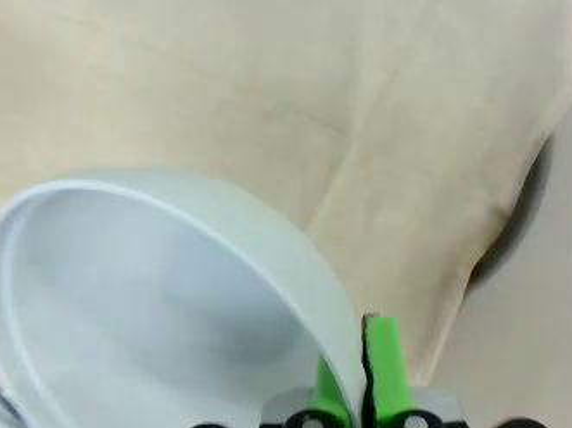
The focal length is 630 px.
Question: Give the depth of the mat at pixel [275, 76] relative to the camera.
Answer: Roughly 36.5 cm

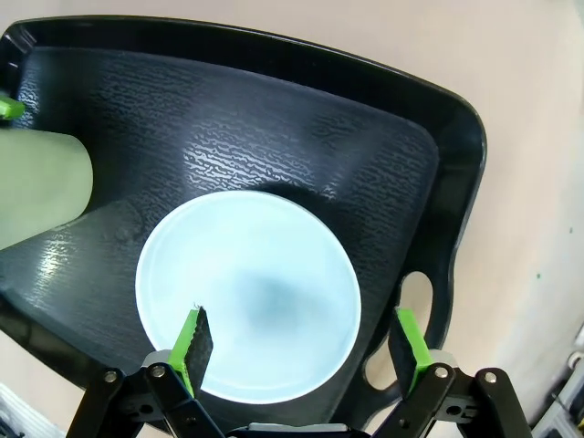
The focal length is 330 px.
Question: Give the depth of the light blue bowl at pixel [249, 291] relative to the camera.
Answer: Roughly 17.8 cm

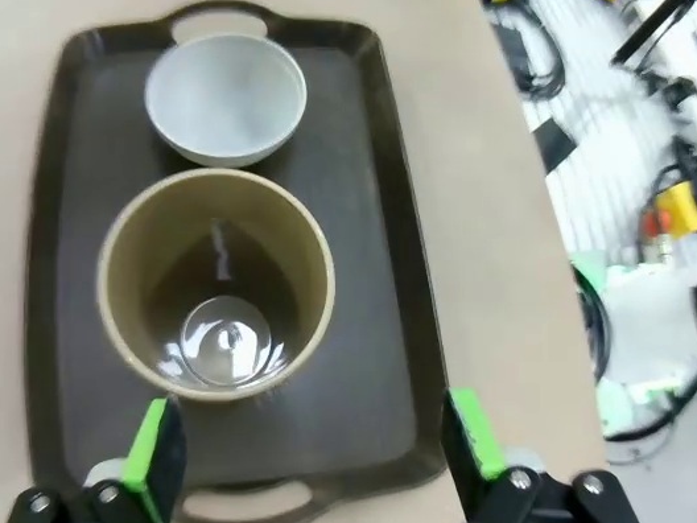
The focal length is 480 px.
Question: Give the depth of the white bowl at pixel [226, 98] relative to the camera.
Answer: Roughly 36.5 cm

